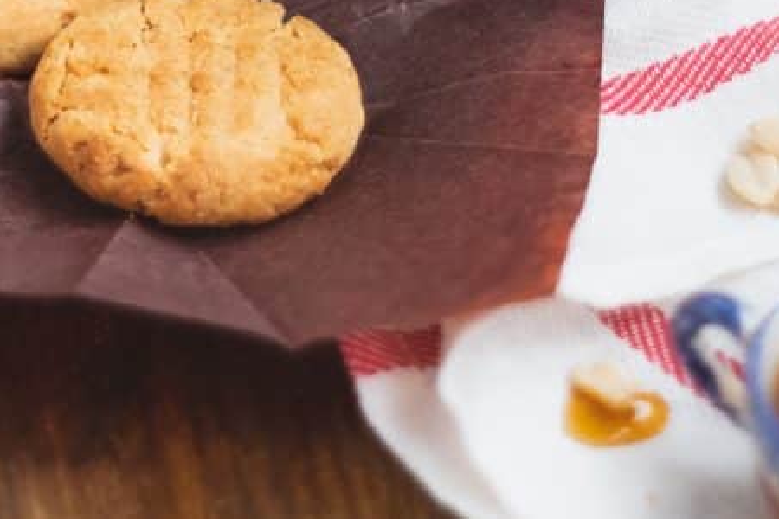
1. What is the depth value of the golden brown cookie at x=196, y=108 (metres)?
about 0.573 meters
